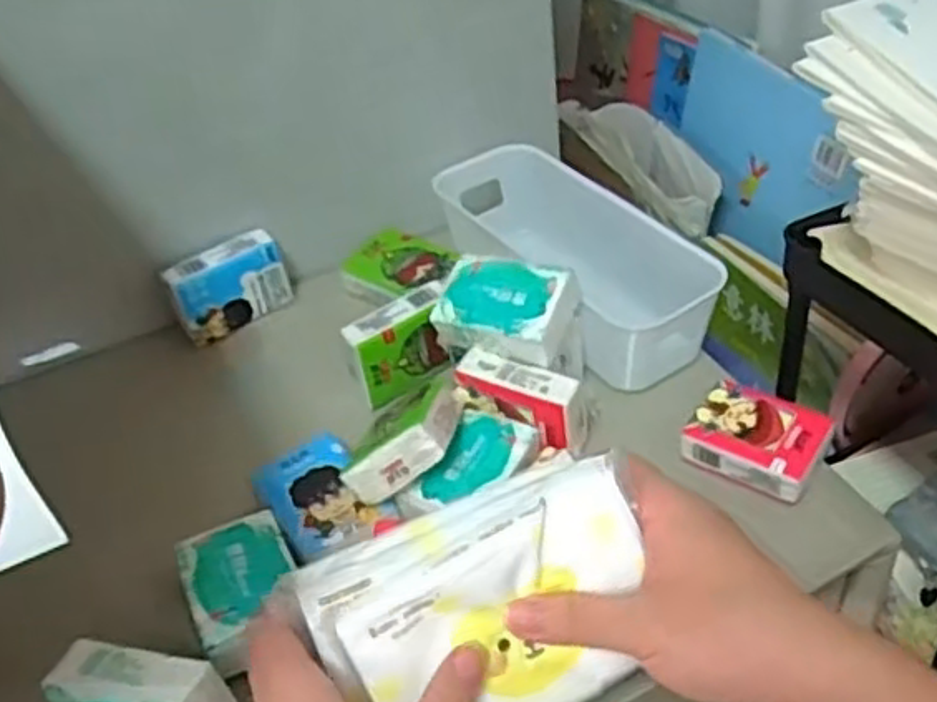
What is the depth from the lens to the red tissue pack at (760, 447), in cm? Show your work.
Edges: (695, 409), (820, 461)
Actual span parallel to the image plane: about 7.8 cm
Apparent span = sqrt((820 - 695)^2 + (461 - 409)^2) = 135 px
Focal length: about 980 px
Depth = focal length * actual span / apparent span = 980 * 7.8 / 135 = 56.6 cm
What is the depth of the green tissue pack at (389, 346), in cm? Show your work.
Edges: (343, 338), (443, 286)
Actual span parallel to the image plane: about 7.0 cm
Apparent span = sqrt((443 - 343)^2 + (338 - 286)^2) = 113 px
Depth = focal length * actual span / apparent span = 980 * 7.0 / 113 = 60.7 cm
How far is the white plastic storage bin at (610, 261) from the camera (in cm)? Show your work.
Edges: (432, 178), (701, 345)
Actual span parallel to the image plane: about 21.9 cm
Apparent span = sqrt((701 - 432)^2 + (345 - 178)^2) = 317 px
Depth = focal length * actual span / apparent span = 980 * 21.9 / 317 = 67.7 cm
